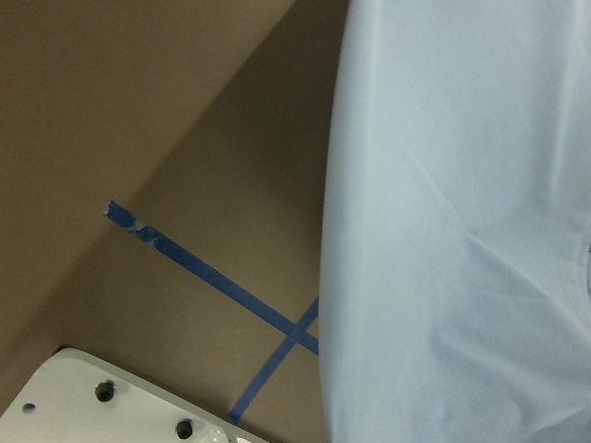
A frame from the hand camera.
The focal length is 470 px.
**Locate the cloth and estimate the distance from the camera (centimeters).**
461,181, 31 centimetres

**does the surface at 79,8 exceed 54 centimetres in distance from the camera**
nope

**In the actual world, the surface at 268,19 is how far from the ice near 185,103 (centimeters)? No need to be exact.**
This photo doesn't show any ice.

